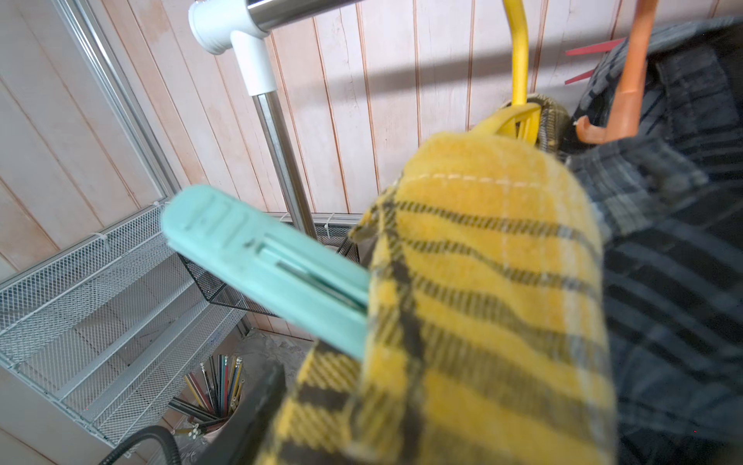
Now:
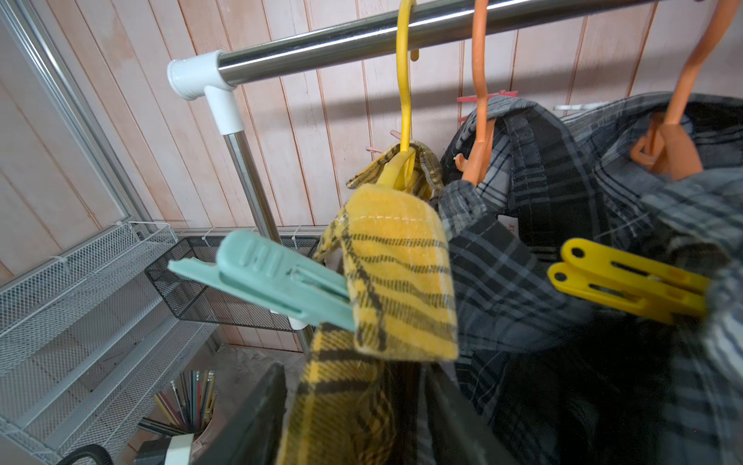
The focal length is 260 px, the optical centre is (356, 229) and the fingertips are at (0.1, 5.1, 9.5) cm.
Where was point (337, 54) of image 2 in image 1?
out of view
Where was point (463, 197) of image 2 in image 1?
[635, 164]
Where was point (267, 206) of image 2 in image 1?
[300, 187]
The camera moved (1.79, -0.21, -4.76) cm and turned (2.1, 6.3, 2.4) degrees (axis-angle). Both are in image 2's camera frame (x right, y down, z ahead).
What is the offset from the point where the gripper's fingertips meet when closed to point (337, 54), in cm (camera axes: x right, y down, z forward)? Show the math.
Match in image 1: out of view, so can't triangulate
Estimated depth ≈ 17.9 cm
Right of the camera ≈ -1.3 cm
Down from the camera ≈ -11.2 cm
Offset = (right, down, depth) − fingertips = (-1.3, -11.2, 17.9) − (0.1, 5.1, 9.5) = (-1.4, -16.3, 8.4) cm
Would the fingertips close on that exact spot? no
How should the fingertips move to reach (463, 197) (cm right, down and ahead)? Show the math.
Match in image 1: (635, 164)
Lens distortion: small
With the camera's turn undone = (635, 164) rotated by (-2.1, -6.3, -2.4) degrees = (575, 170)
Parallax in x = 575 − 463 = 112 px
Pixels from centre = 575 − 356 = 219 px
Depth = (focal length × move right − pixels from centre × move ahead) / parallax = (260 × 1.79 − 219 × (-4.76)) / 112 = (465.4 − (-1042.44)) / 112 = 1507.84 / 112 = 13.5 cm
Right of the camera = (x − centre x) × depth / focal length = (463 − 356) × 13.5 / 260 = 5.6 cm
Down from the camera = (y − centre y) × depth / focal length = (197 − 229) × 13.5 / 260 = -1.7 cm
Offset = (right, down, depth) − fingertips = (5.6, -1.7, 13.5) − (0.1, 5.1, 9.5) = (5.5, -6.8, 4.0) cm
Would the fingertips close on that exact spot? no
